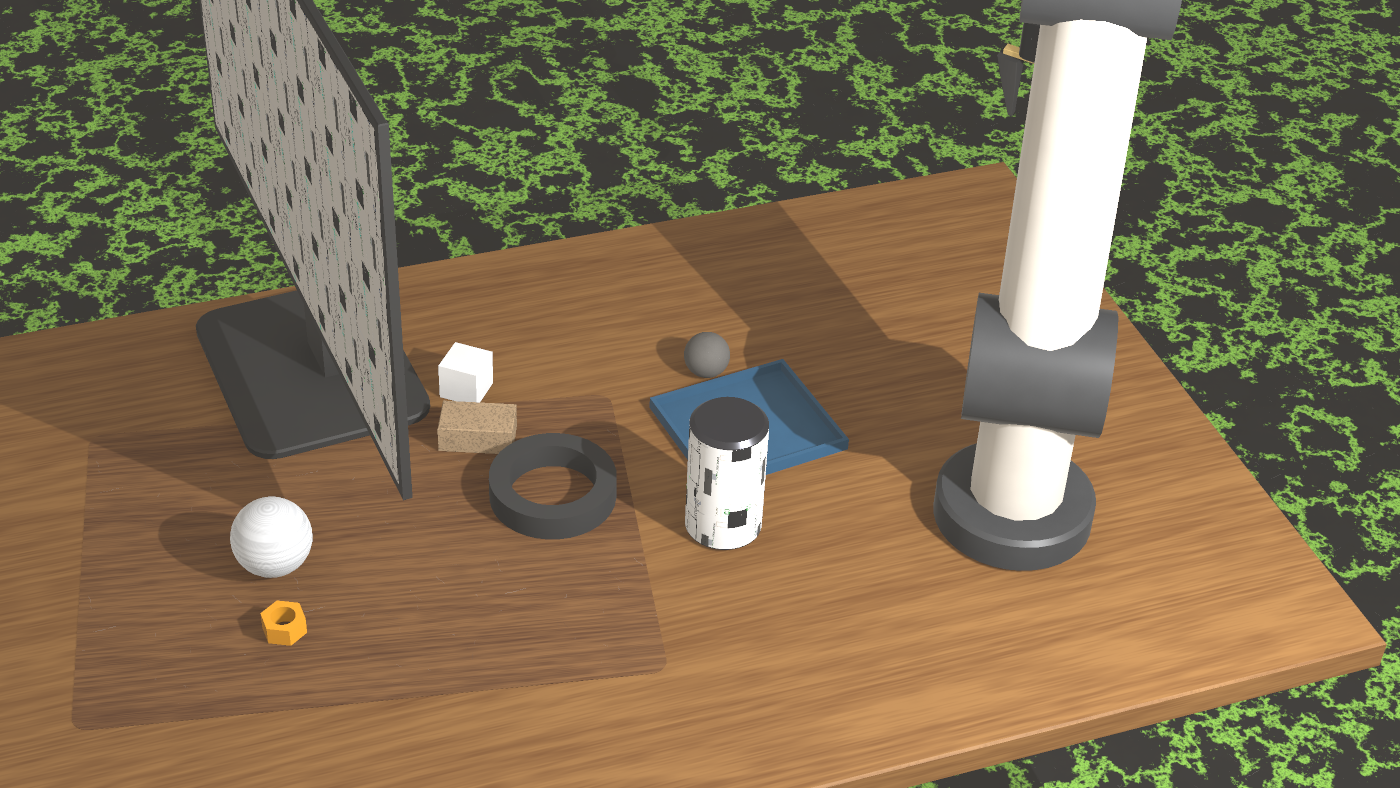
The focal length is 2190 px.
Give me the range from the camera to the nut at pixel (x=282, y=615). Answer in a sentence.
That's 1.78 m.
Give me the range from the camera to the monitor at pixel (x=321, y=236). Answer in a sentence.
That's 1.82 m.
Give me the range from the camera to the box at pixel (x=476, y=427). Answer in a sentence.
That's 1.94 m.
Give me the range from the camera to the spot at pixel (x=751, y=535). Answer in a sentence.
That's 1.87 m.
